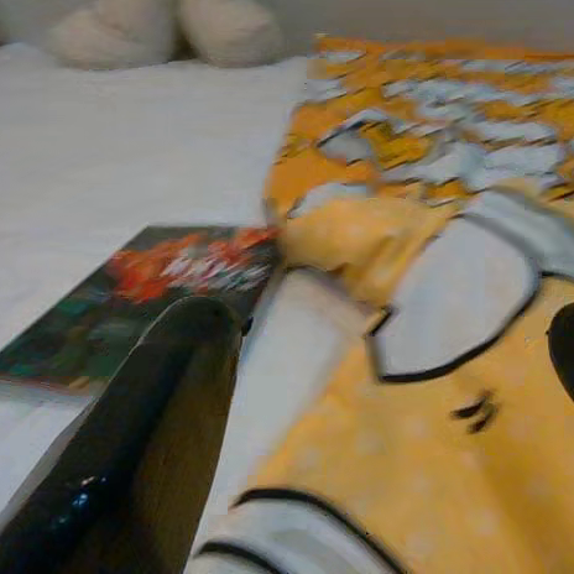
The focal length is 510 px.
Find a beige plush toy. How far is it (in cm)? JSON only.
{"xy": [134, 24], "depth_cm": 104.5}
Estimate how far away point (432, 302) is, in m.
0.279
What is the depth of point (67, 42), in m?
1.050
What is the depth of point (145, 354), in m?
0.077
